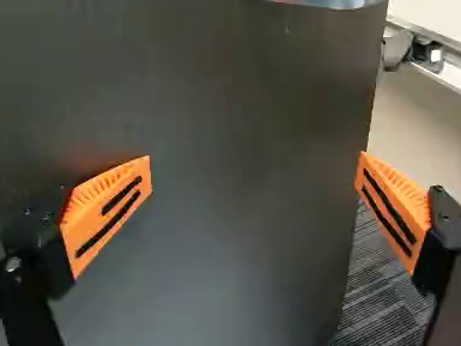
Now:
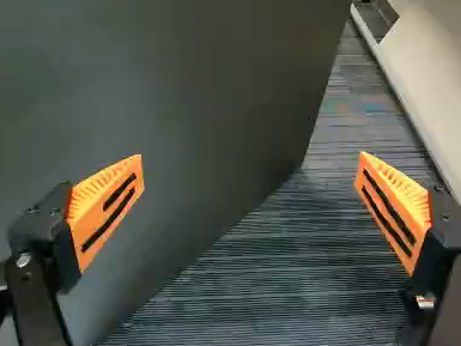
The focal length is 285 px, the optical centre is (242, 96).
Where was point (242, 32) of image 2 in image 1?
hidden
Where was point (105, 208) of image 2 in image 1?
on the gripper
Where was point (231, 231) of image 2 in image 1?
out of view
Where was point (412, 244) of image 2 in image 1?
on the gripper
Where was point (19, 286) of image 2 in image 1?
on the gripper
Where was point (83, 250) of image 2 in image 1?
on the gripper
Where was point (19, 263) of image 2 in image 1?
on the gripper
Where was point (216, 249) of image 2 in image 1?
out of view
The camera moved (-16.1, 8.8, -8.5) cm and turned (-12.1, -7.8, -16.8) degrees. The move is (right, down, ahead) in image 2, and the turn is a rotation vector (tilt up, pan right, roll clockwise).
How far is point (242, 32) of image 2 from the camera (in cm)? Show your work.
Match in image 1: hidden, so can't triangulate
Estimated depth ≈ 48.5 cm
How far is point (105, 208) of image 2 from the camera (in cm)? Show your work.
Match in image 1: it moves with the camera, so can't triangulate
Estimated depth ≈ 14.6 cm
